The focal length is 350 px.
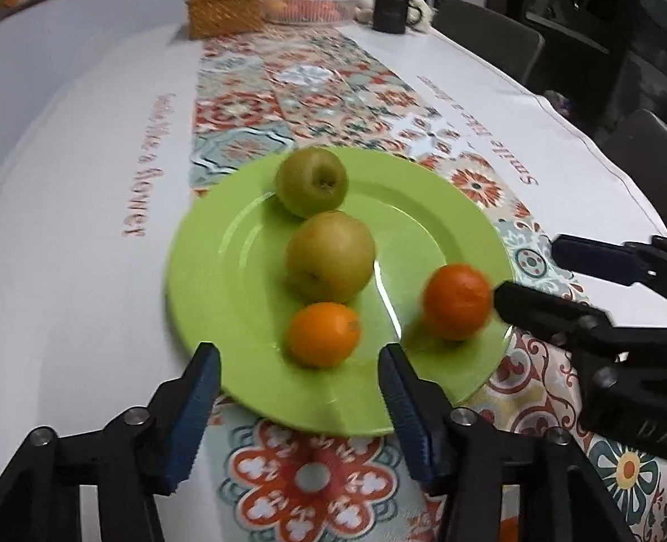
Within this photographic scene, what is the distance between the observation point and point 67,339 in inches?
6.73

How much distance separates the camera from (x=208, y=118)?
1.107 ft

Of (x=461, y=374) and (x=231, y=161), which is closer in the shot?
(x=461, y=374)

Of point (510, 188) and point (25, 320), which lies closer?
point (25, 320)

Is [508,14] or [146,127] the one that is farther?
[508,14]

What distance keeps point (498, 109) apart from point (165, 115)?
0.452 m

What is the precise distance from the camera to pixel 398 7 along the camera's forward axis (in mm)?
596

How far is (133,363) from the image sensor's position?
17.0cm

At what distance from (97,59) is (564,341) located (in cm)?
90.3

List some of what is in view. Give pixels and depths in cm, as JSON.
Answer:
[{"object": "small orange", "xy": [323, 333], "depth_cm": 15.9}, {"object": "big orange", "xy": [456, 300], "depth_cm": 16.4}, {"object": "green plate", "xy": [213, 274], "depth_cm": 19.5}]

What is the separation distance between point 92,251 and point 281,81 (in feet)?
1.082

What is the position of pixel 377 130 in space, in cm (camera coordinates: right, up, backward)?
(4.8, 14.6, -33.9)

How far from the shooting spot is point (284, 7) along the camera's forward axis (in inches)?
24.03

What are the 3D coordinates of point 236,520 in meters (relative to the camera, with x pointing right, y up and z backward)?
(-0.042, -0.119, -0.128)

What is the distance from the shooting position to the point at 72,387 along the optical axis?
0.153m

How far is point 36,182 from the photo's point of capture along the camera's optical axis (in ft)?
0.864

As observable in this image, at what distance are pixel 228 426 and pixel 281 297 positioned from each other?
0.263 ft

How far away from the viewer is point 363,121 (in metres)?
0.349
